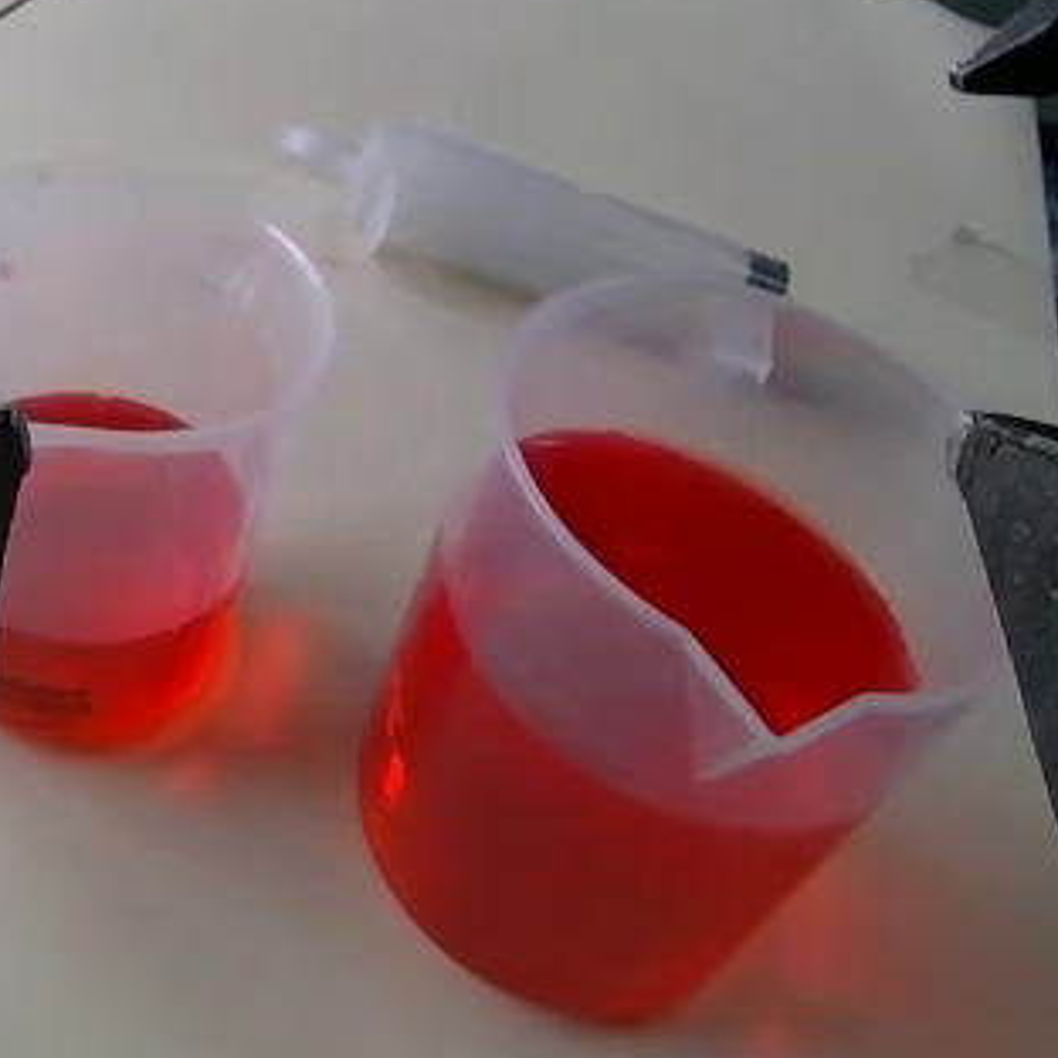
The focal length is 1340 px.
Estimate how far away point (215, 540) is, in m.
0.236
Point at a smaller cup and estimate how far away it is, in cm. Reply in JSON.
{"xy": [178, 303], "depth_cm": 27.0}
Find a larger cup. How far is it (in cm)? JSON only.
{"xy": [652, 645], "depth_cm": 18.4}
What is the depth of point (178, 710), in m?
0.267
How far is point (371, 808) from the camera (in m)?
0.253
